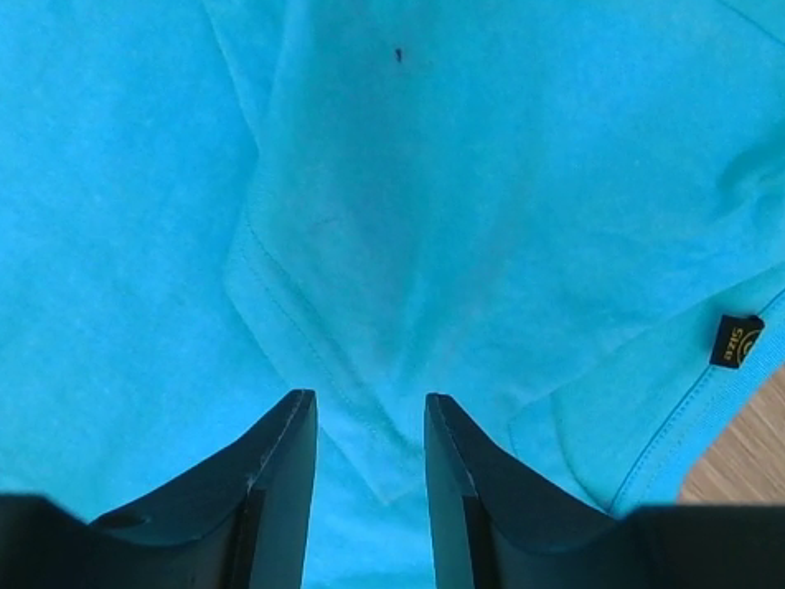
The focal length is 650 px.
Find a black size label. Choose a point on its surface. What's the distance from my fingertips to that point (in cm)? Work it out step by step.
Where the fingertips would meet: pixel (366, 405), depth ≈ 14.9 cm
Black size label: pixel (736, 335), depth ≈ 19.9 cm
Ahead = object depth - fingertip depth = 19.9 - 14.9 = 5.0 cm
Right of the fingertips ≈ 11.4 cm
Down from the fingertips ≈ -1.5 cm
Distance = sqrt(ahead^2 + right^2 + down^2) = sqrt(5.0^2 + 11.4^2 + (-1.5)^2) = 12.5 cm
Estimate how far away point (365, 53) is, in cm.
15.0
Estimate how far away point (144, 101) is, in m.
0.163
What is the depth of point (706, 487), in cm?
23.3
